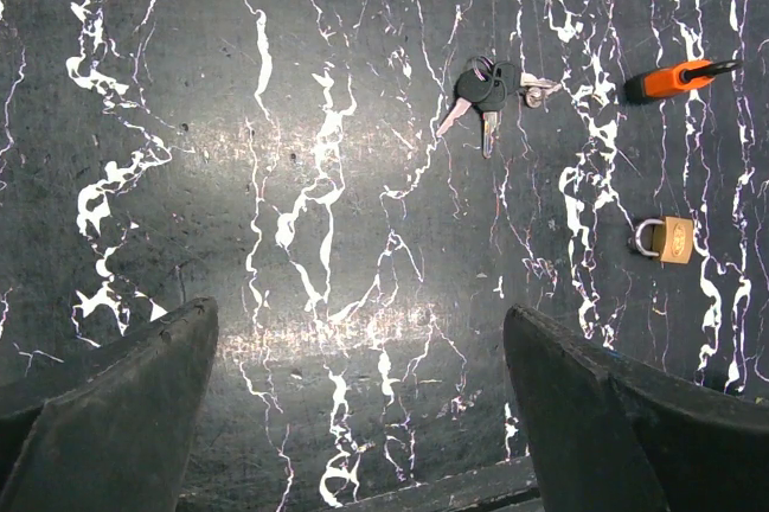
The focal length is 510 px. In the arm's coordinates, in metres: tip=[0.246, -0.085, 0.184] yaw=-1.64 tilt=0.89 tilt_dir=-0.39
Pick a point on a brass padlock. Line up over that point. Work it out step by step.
Brass padlock: at (673, 229)
Where the gripper would land: (259, 266)
Error right in the image ≈ 0.326 m
Error up in the image ≈ 0.022 m
Image right, in the arm's axes = (cos(yaw), sin(yaw)) = (cos(-1.64), sin(-1.64)) = (-0.069, -0.998)
Image up, in the arm's axes = (-sin(yaw), cos(yaw)) = (0.998, -0.069)
Move = error right × image right + error up × image up = 0.326 × (-0.069, -0.998) + 0.022 × (0.998, -0.069) = (-0.001, -0.327) m
New position = tip + move = (0.246, -0.085) + (-0.001, -0.327) = (0.245, -0.412) m
Length of the move = √((-0.001)² + (-0.327)²) = 0.327 m
Lined up before moving (within 0.02 m)? 0.327 ≥ 0.02, so no
